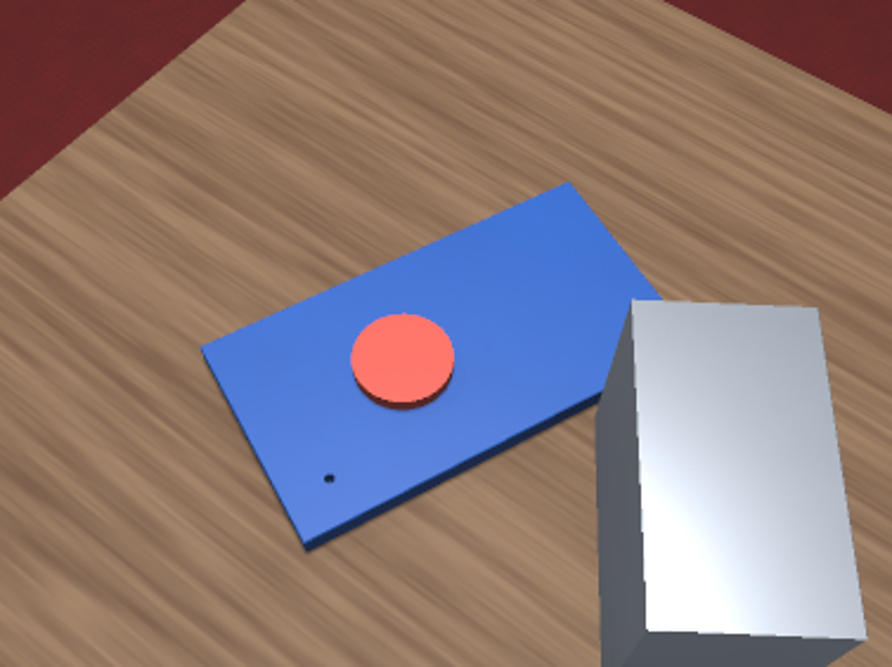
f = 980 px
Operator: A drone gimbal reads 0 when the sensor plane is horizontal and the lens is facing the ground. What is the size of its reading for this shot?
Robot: about 32°
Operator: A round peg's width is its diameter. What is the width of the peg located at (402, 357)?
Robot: about 4.2 cm
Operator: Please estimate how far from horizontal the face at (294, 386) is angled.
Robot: about 0°
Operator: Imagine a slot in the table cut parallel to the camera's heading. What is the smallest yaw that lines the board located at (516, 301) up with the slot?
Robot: about 60°
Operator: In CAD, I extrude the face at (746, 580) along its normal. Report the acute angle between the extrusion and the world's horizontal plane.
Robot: about 90°
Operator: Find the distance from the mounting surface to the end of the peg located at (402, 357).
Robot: about 0.7 cm
